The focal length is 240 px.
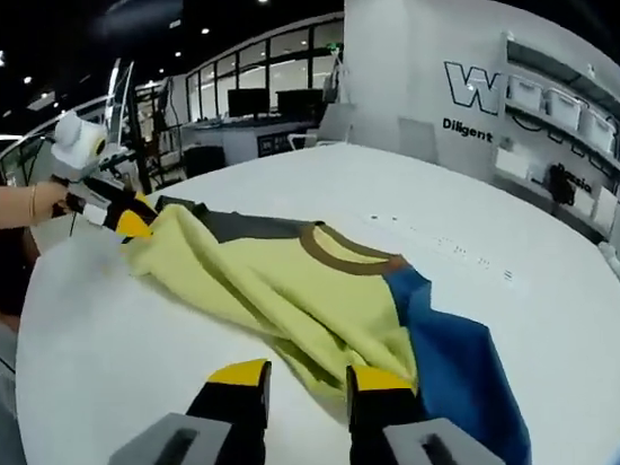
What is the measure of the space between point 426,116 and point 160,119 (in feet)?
10.07

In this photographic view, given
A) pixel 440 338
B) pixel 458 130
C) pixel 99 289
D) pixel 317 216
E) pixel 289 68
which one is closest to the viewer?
pixel 440 338

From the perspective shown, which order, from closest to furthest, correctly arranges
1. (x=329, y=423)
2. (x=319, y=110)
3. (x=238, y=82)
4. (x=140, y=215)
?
(x=329, y=423), (x=140, y=215), (x=319, y=110), (x=238, y=82)

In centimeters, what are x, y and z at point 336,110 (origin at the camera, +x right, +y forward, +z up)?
(24.5, 196.5, 112.4)

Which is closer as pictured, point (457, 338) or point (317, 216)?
point (457, 338)

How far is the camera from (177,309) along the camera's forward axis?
0.20 m

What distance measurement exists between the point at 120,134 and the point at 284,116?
2.49m

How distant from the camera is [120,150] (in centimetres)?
44.4

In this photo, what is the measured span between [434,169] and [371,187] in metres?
0.38

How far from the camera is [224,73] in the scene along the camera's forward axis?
13.827 ft

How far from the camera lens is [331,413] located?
0.406ft

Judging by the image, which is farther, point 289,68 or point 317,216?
point 289,68

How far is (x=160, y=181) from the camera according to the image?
3130mm

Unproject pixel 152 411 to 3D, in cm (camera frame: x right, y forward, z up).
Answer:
(-11.6, 10.8, -12.8)

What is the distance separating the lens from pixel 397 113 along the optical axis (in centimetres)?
209.5

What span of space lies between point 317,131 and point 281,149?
0.40 meters

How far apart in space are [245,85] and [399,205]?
15.981 ft

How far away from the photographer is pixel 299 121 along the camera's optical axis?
7.356 feet

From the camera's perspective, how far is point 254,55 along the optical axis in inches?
141.00

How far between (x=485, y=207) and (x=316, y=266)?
48.2 cm

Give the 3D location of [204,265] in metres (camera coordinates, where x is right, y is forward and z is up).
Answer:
(-0.115, 0.240, -0.035)

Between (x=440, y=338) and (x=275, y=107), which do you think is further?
(x=275, y=107)

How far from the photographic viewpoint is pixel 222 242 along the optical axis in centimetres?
29.6
